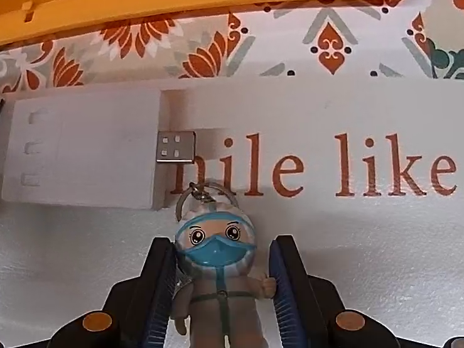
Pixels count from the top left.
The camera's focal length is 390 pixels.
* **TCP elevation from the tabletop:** 19 millimetres
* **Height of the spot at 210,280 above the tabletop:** 43 millimetres
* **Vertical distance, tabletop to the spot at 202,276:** 43 millimetres
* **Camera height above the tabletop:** 152 millimetres
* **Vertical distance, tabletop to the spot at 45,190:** 16 millimetres
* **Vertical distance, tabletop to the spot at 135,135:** 16 millimetres
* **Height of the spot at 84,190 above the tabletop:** 16 millimetres
